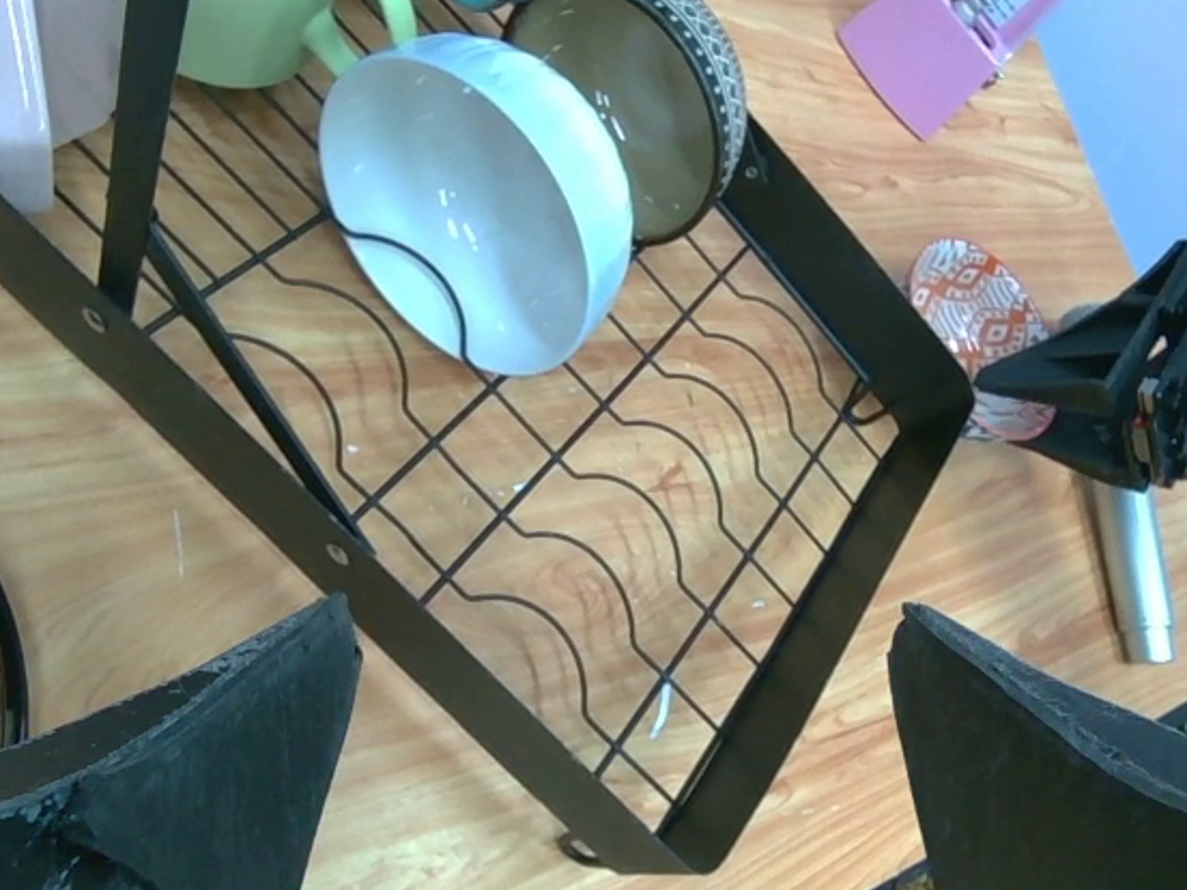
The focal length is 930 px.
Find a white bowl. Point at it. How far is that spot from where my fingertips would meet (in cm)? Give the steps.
Where the fingertips would meet: at (623, 624), depth ≈ 14.9 cm
White bowl: at (465, 145), depth ≈ 33.5 cm
Ahead = object depth - fingertip depth = 33.5 - 14.9 = 18.6 cm
Right of the fingertips ≈ -5.9 cm
Down from the fingertips ≈ -15.1 cm
Distance = sqrt(ahead^2 + right^2 + down^2) = sqrt(18.6^2 + (-5.9)^2 + (-15.1)^2) = 24.7 cm
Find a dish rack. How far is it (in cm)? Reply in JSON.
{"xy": [605, 532], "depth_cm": 39.9}
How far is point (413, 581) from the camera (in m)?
0.35
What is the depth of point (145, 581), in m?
0.30
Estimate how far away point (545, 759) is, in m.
0.29
